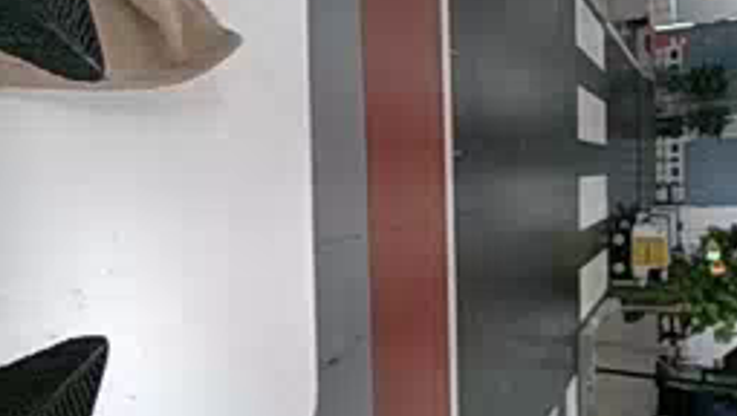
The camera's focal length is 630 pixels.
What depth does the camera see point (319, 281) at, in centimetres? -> about 208.2 centimetres
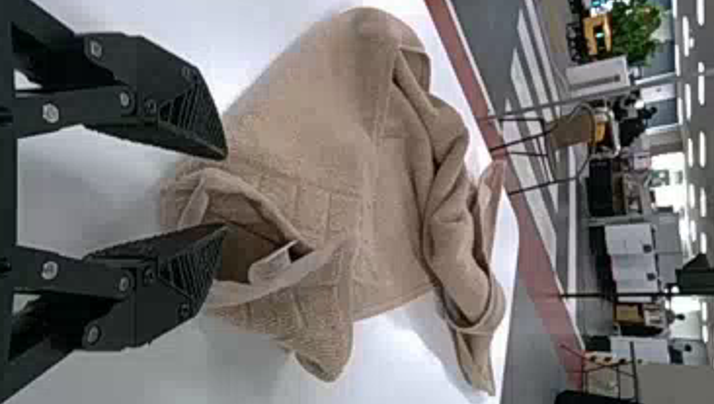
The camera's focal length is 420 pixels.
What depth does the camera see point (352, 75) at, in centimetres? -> about 36.5 centimetres
